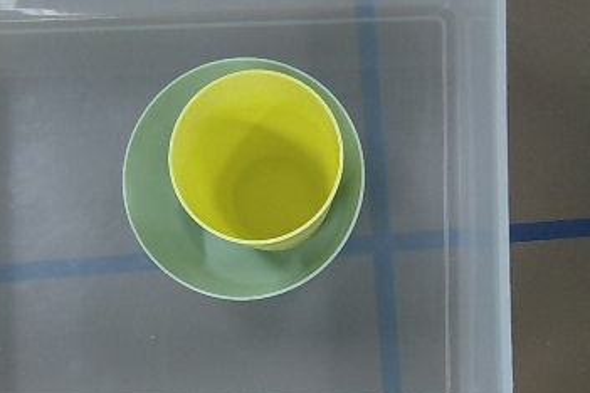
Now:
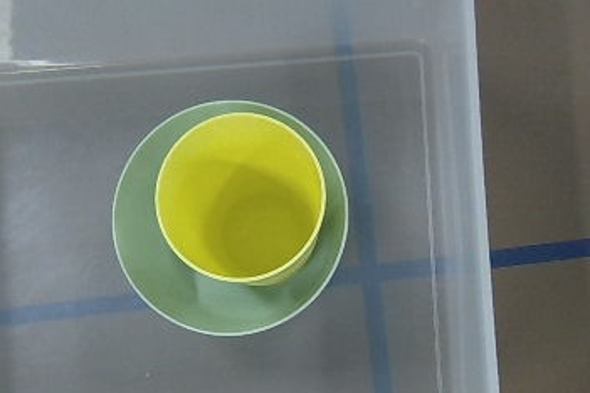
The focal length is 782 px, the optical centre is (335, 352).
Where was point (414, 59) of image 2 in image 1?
[436, 25]
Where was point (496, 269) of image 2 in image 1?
[512, 244]
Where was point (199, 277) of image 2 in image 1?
[209, 239]
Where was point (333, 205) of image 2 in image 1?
[350, 171]
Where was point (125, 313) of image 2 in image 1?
[131, 273]
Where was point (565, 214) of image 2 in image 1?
[583, 190]
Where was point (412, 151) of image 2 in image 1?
[430, 120]
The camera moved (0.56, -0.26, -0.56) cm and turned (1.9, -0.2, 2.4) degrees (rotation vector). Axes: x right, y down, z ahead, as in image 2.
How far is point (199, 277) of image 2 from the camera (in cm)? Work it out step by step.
In image 1: (209, 239)
Lens distortion: small
Corrected for the turn = (209, 239) rotated by (-1.9, 0.2, -2.4) degrees = (208, 271)
Parallax in x = 208 - 199 = 9 px, too small to triangulate
Depth by eye ≈ 41.9 cm
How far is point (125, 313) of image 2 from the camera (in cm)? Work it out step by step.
In image 1: (131, 273)
Lens distortion: small
Corrected for the turn = (131, 273) rotated by (-1.9, 0.2, -2.4) degrees = (132, 308)
Parallax in x = 132 - 125 = 7 px, too small to triangulate
Depth by eye ≈ 43.6 cm
